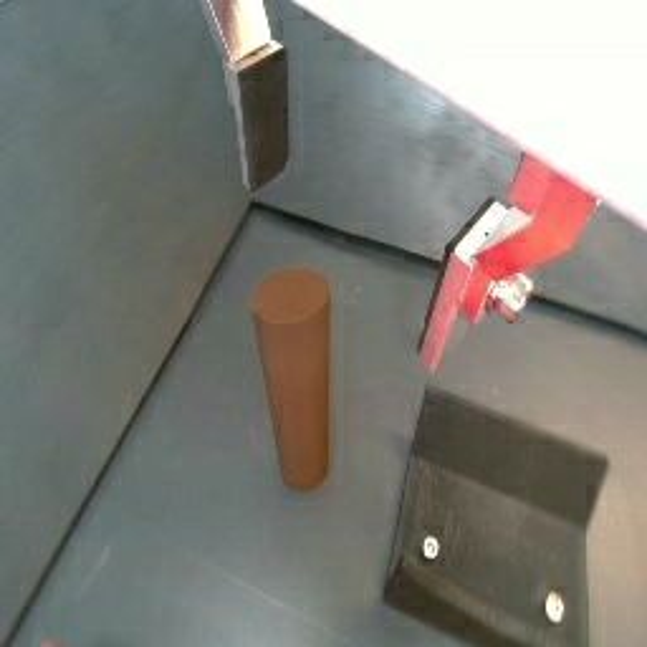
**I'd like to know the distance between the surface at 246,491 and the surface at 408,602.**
0.122 m

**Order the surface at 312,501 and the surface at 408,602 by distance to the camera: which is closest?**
the surface at 408,602

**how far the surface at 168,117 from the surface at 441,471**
0.322 m

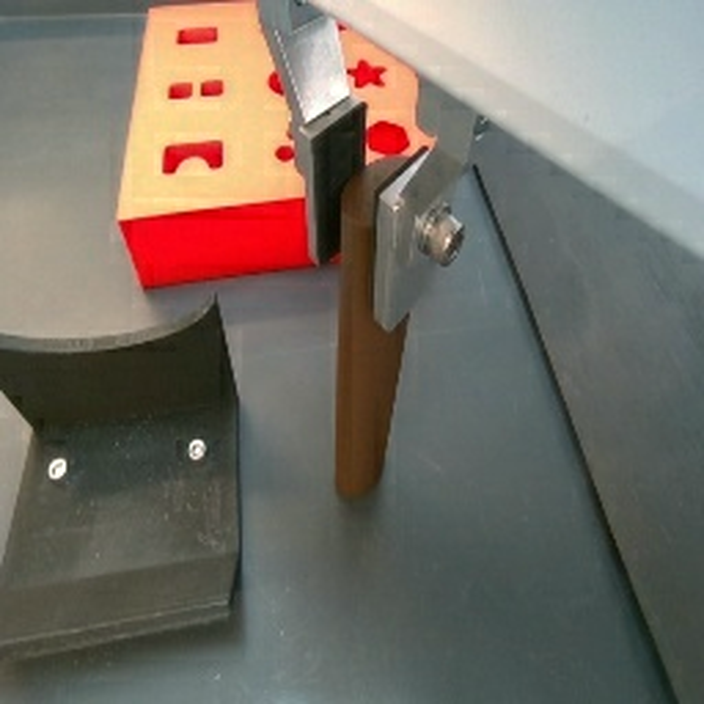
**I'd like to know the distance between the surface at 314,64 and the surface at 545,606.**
0.224 m

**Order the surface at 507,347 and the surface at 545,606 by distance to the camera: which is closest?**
the surface at 545,606

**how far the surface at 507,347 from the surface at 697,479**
0.118 m

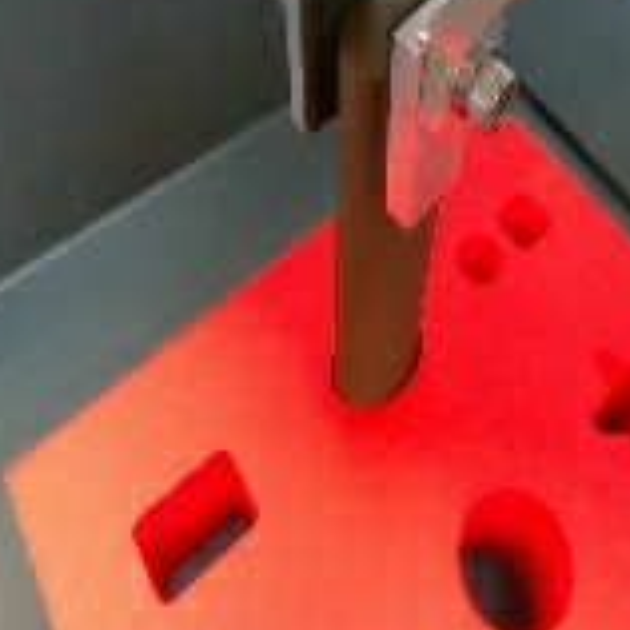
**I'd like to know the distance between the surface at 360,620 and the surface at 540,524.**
0.066 m

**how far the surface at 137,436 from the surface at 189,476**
0.021 m

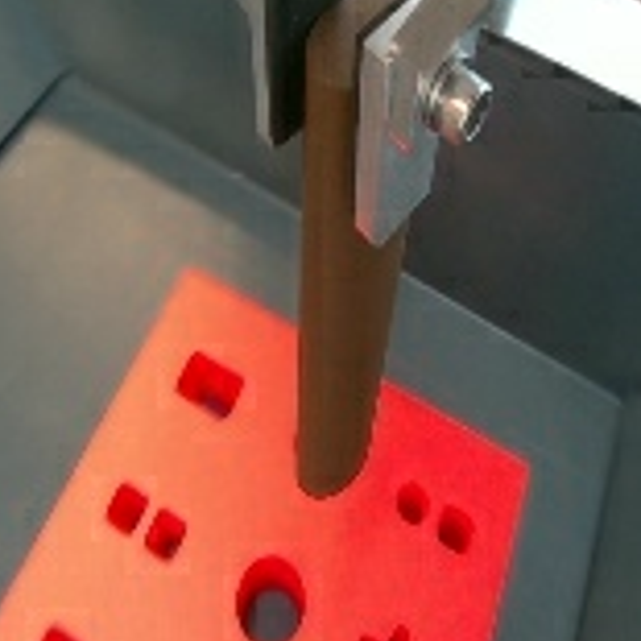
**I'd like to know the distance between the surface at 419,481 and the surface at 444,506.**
0.017 m

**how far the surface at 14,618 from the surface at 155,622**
0.071 m

